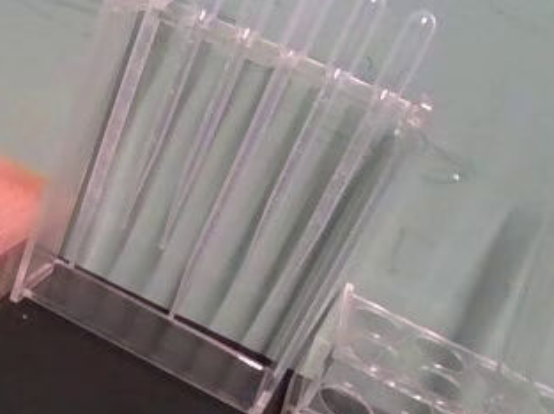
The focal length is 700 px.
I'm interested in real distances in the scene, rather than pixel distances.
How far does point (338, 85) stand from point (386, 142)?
3.7 cm

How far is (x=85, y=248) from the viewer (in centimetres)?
42.6

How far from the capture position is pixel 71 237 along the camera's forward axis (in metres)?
0.419

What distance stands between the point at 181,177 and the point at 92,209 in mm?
59

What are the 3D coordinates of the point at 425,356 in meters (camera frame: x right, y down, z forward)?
(0.079, 0.081, 0.391)

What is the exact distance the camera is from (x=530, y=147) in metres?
0.379

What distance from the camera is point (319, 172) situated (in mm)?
392

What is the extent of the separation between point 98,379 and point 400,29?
0.771ft

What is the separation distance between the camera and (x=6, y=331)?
0.348m

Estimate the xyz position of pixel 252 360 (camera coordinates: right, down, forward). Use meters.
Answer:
(-0.016, 0.093, 0.425)

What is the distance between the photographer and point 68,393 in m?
0.330

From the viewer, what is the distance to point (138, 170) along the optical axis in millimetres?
408

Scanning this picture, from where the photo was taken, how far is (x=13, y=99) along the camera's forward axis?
0.412 m

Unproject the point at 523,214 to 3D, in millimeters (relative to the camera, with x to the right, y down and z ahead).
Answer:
(127, 5, 391)

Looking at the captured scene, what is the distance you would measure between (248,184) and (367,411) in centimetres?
14.0

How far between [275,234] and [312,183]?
3.8 cm

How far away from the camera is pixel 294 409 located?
35.5 centimetres

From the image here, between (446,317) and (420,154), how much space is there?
97 mm
